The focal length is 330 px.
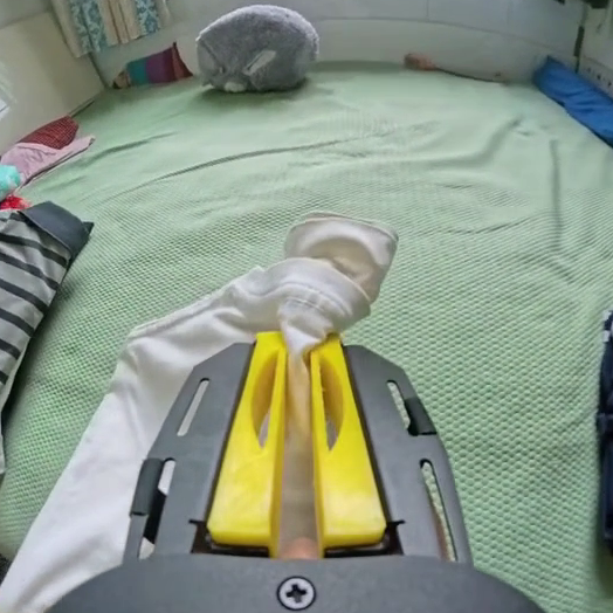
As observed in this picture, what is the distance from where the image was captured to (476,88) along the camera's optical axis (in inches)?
38.04

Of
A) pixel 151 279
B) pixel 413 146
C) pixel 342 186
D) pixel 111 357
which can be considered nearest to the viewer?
pixel 111 357

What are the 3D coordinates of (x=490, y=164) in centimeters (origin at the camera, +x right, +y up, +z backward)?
(37.4, 30.1, -58.2)

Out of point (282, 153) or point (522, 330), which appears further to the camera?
point (282, 153)

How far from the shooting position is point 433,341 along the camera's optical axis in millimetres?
334

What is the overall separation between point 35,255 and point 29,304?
0.080 meters

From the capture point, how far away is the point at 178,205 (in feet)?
1.886

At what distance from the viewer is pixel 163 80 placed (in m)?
1.401

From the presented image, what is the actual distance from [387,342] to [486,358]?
0.109m

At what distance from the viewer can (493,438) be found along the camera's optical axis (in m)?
0.264

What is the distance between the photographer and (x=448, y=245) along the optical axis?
1.395ft

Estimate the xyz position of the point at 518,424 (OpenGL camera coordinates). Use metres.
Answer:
(0.211, -0.111, -0.267)

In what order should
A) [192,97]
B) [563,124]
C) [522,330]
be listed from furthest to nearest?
1. [192,97]
2. [563,124]
3. [522,330]

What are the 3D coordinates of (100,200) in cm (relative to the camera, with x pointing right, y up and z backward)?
(-47.1, 25.3, -65.1)

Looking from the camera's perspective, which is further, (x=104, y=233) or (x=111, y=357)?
(x=104, y=233)

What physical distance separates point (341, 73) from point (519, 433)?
1.385 metres

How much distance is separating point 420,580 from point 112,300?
1.697 feet

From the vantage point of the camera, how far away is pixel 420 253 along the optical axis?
0.421 meters

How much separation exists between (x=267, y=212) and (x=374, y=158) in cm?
25.8

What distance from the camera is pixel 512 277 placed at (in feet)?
1.229

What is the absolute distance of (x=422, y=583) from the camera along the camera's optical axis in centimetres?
4.0

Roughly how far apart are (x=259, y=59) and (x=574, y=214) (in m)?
1.050

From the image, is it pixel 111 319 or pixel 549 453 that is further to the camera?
pixel 111 319
